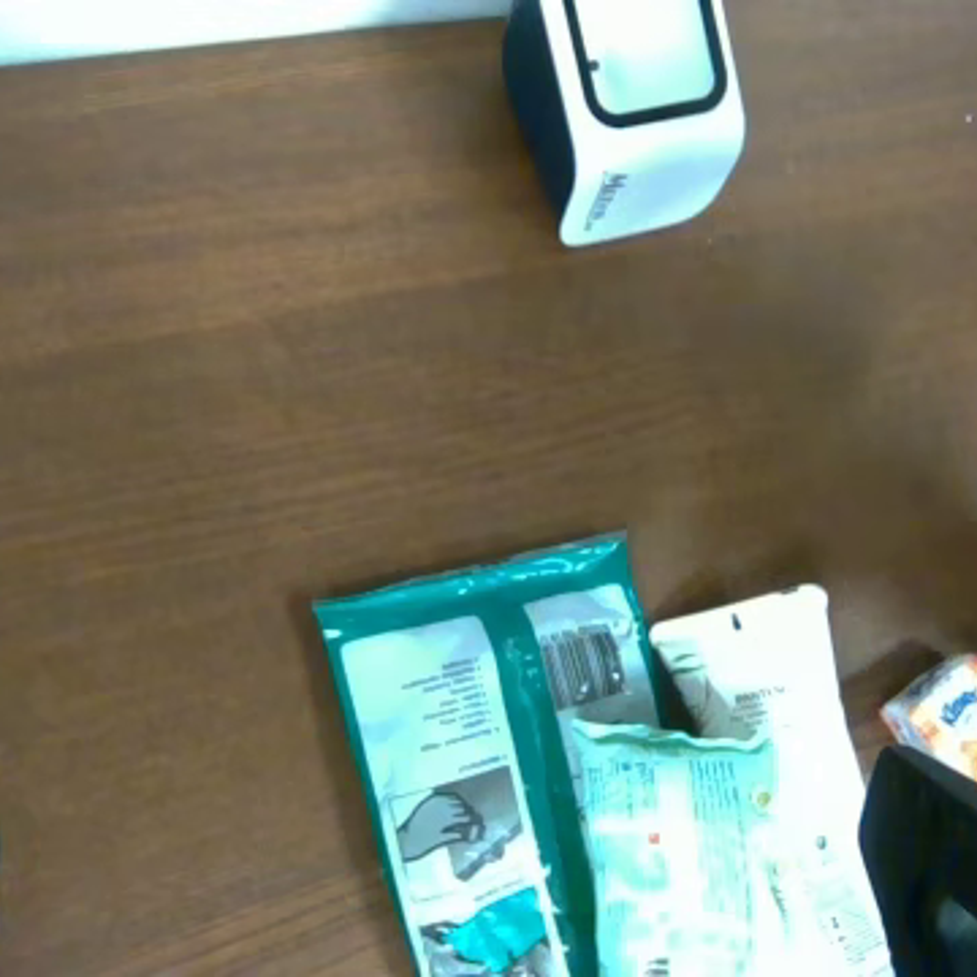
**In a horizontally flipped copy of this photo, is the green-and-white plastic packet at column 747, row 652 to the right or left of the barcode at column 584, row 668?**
left

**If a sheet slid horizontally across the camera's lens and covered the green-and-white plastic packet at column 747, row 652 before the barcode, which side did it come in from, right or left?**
right

